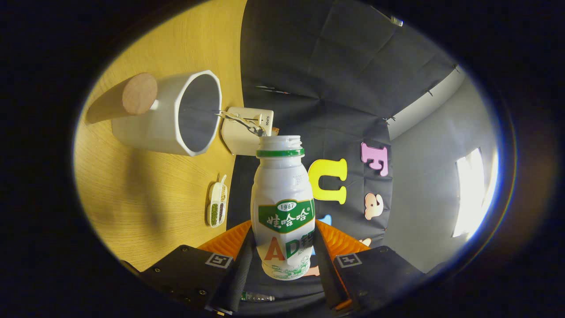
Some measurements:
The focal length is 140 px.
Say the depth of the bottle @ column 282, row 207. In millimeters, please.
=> 100 mm
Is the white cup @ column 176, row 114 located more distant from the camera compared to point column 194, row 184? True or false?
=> false
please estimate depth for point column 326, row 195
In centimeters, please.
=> 94.3 cm
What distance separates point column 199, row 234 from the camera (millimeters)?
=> 322 mm
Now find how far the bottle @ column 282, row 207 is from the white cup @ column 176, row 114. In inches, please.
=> 4.7 in
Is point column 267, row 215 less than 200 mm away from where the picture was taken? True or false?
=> true
